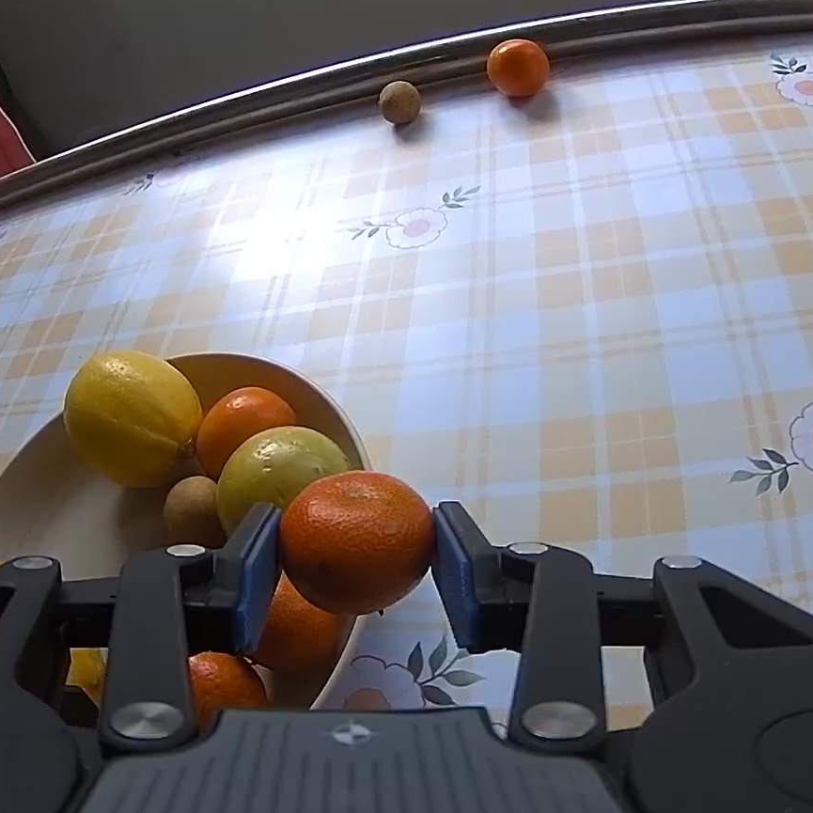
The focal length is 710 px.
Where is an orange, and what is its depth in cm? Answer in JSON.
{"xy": [358, 533], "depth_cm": 13.0}
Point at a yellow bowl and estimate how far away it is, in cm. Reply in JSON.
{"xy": [45, 504], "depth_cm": 29.8}
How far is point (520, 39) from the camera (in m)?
0.384
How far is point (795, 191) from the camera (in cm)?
27.2
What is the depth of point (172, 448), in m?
0.258
